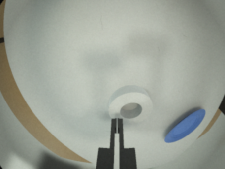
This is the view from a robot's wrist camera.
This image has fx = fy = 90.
> What's the depth to the plate at 185,126 in cm? Just the number.
17.3
> Tell me how far into the scene the spot at pixel 163,46 sits, measured from the camera. [cm] Just the number.
9.2
> Is the spot at pixel 44,37 or the spot at pixel 171,102 the nearer one?
spot at pixel 44,37
> Report the depth value at the spot at pixel 164,132. [cm] Just the number.
18.2
> camera to the spot at pixel 100,41 distance pls
[cm] Just the number.
9.4
> i need the depth for the spot at pixel 40,21
[cm] Just the number.
7.5
> Calculate the distance from the plate at 185,126 to the spot at pixel 163,46. [cm] Just the number.
24.8
